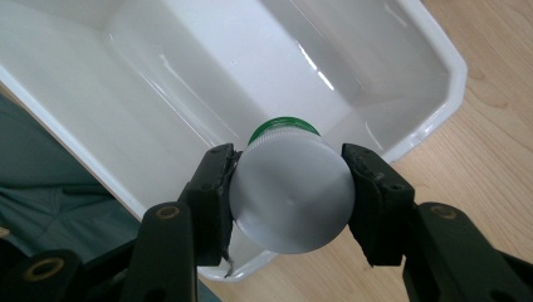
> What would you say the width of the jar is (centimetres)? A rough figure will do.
4
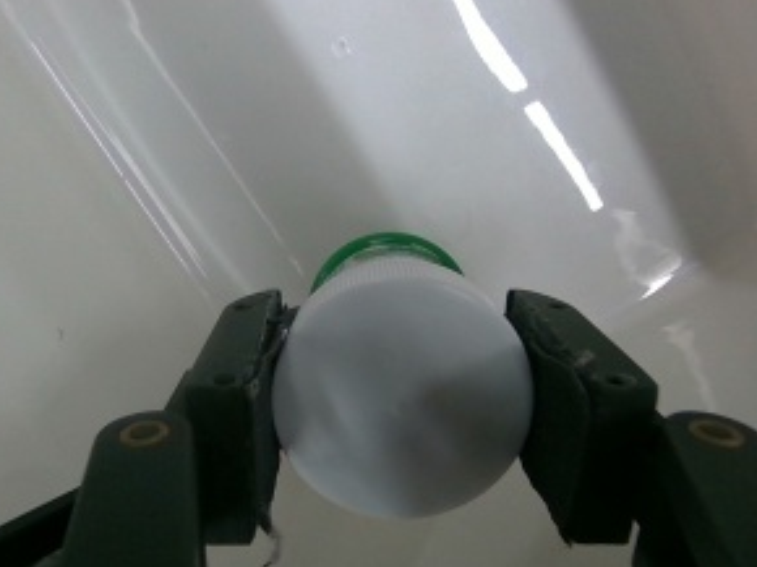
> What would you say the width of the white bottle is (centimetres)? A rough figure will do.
4
